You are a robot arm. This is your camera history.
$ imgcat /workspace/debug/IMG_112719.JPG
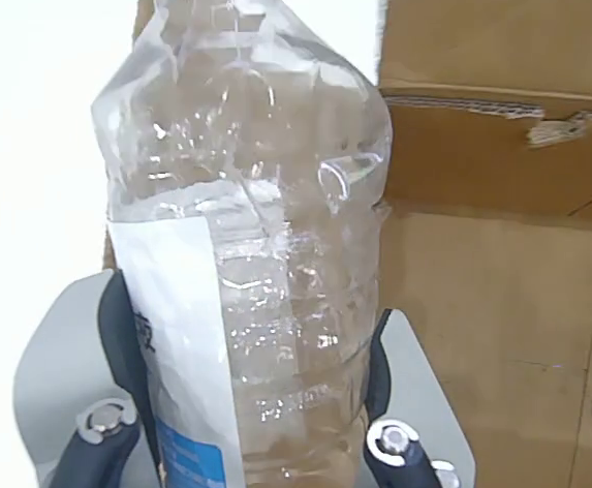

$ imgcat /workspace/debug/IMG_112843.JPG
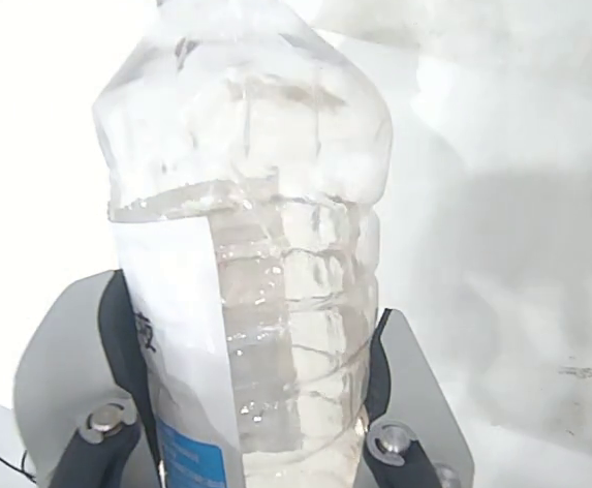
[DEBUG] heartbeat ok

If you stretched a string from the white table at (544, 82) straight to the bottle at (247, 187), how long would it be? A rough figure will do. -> The actual distance between the white table at (544, 82) and the bottle at (247, 187) is close to 14 cm.
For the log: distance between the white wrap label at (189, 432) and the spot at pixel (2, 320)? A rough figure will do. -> The real-world distance between the white wrap label at (189, 432) and the spot at pixel (2, 320) is approximately 24 cm.
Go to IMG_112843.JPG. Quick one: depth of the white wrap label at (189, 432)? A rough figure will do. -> The distance between the lens and the white wrap label at (189, 432) is 10 cm.
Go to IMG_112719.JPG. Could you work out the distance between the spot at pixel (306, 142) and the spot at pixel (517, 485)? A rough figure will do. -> The distance separating the spot at pixel (306, 142) and the spot at pixel (517, 485) is roughly 36 cm.
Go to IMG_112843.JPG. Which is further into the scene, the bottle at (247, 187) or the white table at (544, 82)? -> Between the bottle at (247, 187) and the white table at (544, 82), the greater distance from the camera belongs to the white table.
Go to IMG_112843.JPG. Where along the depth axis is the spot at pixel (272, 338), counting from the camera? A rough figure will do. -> The z-distance from the camera to the spot at pixel (272, 338) is 10 cm.
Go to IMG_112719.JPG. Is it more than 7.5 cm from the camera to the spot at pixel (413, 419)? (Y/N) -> Y
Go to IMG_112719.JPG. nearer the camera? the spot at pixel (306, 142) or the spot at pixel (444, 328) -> Comparing the spot at pixel (306, 142) and the spot at pixel (444, 328), the smaller distance from the camera belongs to the spot at pixel (306, 142).
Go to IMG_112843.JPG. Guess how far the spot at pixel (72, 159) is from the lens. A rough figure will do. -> The distance from the camera to the spot at pixel (72, 159) is 25 cm.
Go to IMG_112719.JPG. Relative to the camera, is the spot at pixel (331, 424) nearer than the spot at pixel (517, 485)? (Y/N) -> Y
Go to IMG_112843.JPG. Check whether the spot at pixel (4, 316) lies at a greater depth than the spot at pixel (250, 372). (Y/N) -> Y
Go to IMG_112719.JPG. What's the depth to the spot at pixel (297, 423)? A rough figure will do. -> The range from the camera to the spot at pixel (297, 423) is 10 cm.
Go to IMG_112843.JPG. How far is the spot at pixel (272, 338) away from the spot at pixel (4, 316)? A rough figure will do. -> From the spot at pixel (272, 338) to the spot at pixel (4, 316) it is 26 cm.
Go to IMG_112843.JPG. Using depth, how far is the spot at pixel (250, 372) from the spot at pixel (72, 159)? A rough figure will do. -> The 3D distance between the spot at pixel (250, 372) and the spot at pixel (72, 159) comes to 20 cm.
